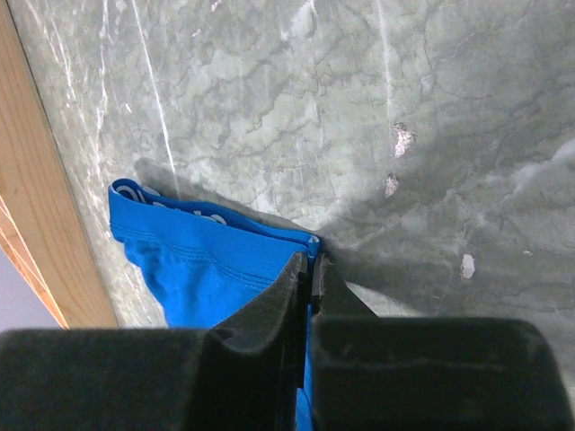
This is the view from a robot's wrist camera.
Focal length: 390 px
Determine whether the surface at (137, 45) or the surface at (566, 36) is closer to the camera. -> surface at (566, 36)
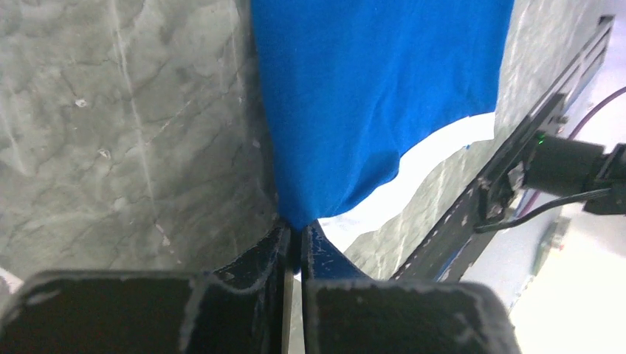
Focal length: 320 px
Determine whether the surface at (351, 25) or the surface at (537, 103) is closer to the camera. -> surface at (351, 25)
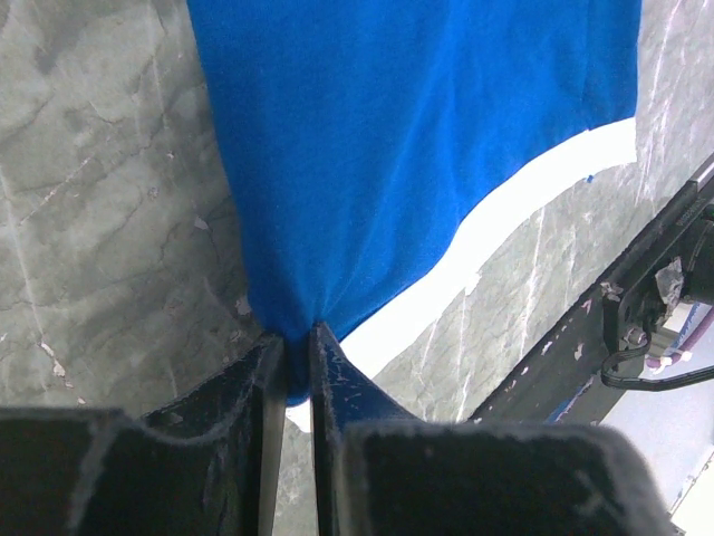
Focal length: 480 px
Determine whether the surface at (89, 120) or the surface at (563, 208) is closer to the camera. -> surface at (89, 120)
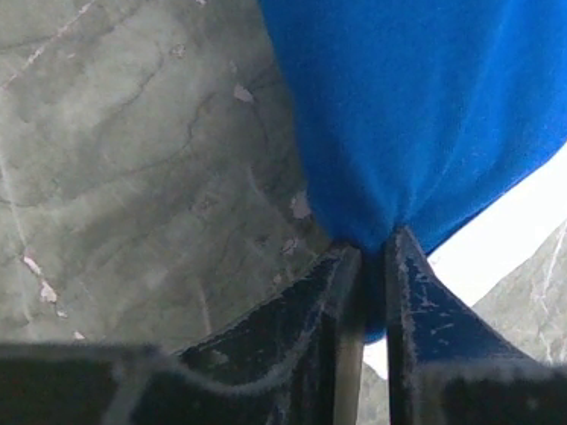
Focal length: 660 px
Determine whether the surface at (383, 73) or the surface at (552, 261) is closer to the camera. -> surface at (383, 73)
